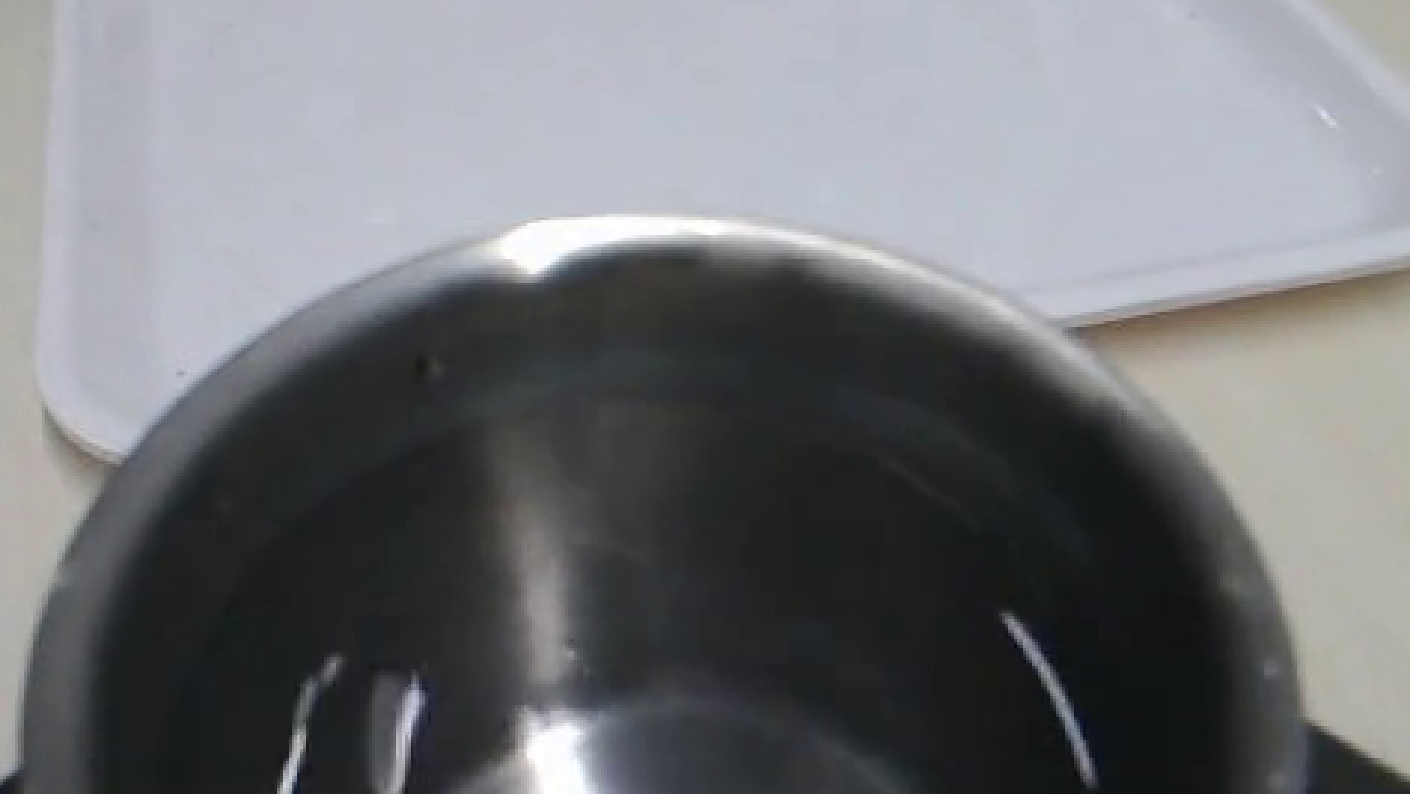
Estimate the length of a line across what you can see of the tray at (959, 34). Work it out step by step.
True span ≈ 26.5 cm
Opposite edges: (49, 184), (1322, 9)
Span in pixels = √((1322 - 49)² + (184 - 9)²) = 1285 px
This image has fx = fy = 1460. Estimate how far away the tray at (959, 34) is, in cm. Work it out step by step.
Depth = focal length · true span / span in pixels = 1460 · 26.5 / 1285 = 30.1 cm
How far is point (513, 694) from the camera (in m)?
0.125
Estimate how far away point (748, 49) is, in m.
0.327
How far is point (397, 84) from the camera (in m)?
0.316
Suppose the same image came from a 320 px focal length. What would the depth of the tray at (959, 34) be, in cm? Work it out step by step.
Depth = focal length · true span / span in pixels = 320 · 26.5 / 1285 = 6.6 cm
